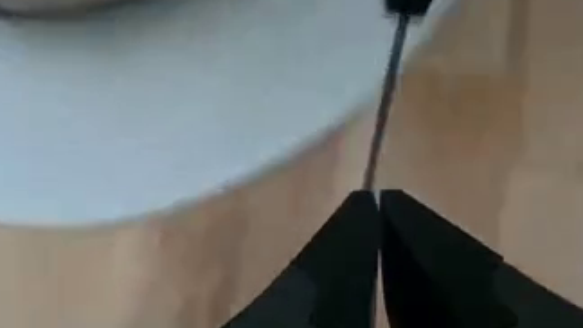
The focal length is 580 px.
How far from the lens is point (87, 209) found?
0.24 m

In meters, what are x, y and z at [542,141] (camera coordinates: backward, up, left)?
(-0.203, 0.008, -0.089)

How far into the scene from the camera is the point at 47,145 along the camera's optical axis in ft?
0.84

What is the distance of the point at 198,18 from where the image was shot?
252 millimetres

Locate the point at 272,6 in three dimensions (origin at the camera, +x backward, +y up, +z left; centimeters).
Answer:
(-24.3, 6.7, 0.8)

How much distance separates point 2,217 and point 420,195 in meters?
0.17

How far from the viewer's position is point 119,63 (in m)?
0.26

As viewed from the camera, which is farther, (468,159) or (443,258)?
(468,159)

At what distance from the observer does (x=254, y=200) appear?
0.742 feet

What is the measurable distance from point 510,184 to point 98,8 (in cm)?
19.5

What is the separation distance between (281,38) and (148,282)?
0.358ft

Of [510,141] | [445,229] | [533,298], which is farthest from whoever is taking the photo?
[510,141]

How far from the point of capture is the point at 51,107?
0.856ft

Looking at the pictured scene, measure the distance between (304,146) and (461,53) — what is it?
0.07 metres

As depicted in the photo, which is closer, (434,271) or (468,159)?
(434,271)

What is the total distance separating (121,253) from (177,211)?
2.7 centimetres

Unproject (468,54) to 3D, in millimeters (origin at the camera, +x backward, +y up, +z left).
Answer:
(-217, 42, -68)

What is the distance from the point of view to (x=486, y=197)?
0.20 m

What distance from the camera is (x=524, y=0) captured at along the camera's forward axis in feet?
0.71

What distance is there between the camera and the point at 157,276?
0.23 m

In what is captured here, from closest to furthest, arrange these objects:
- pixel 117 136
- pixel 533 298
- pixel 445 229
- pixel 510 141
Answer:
1. pixel 533 298
2. pixel 445 229
3. pixel 510 141
4. pixel 117 136

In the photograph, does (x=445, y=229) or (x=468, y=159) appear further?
(x=468, y=159)

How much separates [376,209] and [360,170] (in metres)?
0.12
